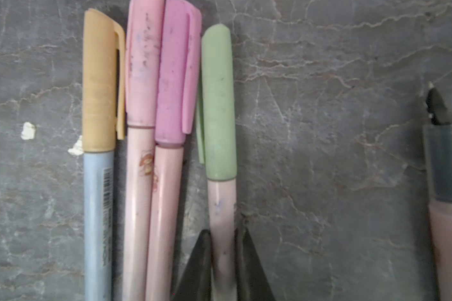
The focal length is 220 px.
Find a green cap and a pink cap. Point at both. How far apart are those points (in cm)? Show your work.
Green cap: pixel (216, 98), depth ≈ 8.4 cm
Pink cap: pixel (180, 61), depth ≈ 8.7 cm
Offset across the image ≈ 2.0 cm
Depth offset = 8.7 - 8.4 = 0.3 cm
Distance = √(offset across the image² + depth offset²) = √(2.0² + 0.3²) = 2.0 cm
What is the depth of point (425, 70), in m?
0.086
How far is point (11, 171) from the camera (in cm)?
11.1
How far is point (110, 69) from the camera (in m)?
0.094
